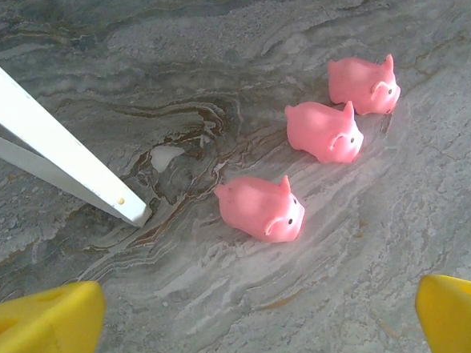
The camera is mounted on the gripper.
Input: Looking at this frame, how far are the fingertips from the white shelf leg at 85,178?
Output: 8.3 cm
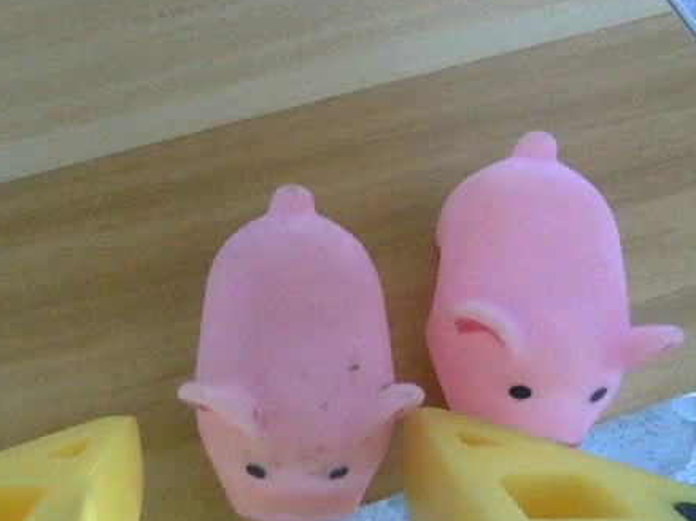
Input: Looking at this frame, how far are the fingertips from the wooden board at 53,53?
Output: 10.1 cm
